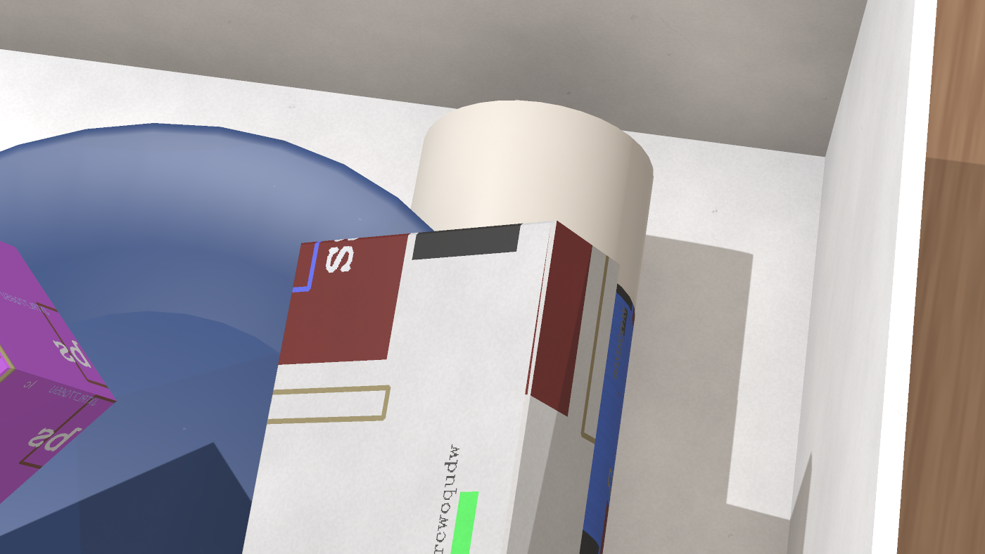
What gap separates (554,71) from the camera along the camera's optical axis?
23.17 inches

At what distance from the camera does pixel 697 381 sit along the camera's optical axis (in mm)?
576

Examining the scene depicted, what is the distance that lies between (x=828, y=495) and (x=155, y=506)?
15.5cm

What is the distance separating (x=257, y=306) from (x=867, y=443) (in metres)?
0.18

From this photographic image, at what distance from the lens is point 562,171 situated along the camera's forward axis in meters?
0.54

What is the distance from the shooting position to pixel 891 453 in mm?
387

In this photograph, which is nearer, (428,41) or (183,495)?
(183,495)

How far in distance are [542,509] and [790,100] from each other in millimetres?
181

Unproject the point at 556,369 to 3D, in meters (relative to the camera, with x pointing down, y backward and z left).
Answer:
(0.019, -0.452, -0.013)

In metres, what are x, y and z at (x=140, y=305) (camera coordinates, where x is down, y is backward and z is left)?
(0.007, -0.541, 0.086)

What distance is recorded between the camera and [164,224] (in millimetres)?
543

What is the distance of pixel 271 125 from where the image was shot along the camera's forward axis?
611 mm

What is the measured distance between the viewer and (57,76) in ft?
2.03

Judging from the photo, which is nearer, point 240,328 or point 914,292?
point 914,292

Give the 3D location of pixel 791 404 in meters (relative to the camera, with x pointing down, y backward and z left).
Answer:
(0.033, -0.573, -0.077)

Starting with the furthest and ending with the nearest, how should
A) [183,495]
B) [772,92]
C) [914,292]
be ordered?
[772,92] → [183,495] → [914,292]

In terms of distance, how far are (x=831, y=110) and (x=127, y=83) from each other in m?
0.19

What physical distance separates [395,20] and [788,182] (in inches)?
4.58

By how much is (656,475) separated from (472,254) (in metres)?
0.12

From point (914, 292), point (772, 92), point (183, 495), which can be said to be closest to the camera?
point (914, 292)

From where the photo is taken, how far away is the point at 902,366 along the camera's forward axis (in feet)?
1.29

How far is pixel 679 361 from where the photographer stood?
57.9 cm
